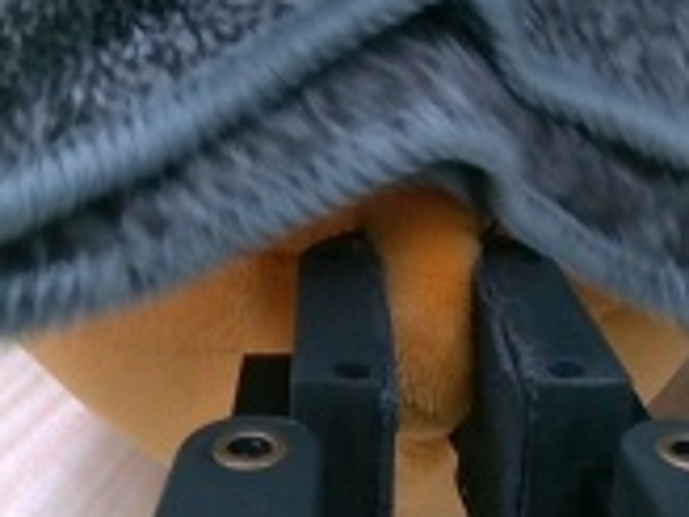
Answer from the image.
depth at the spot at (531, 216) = 4 inches.
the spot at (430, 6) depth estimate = 4 inches.
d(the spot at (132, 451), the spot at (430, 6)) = 5 inches.
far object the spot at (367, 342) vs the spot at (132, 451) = The spot at (132, 451).
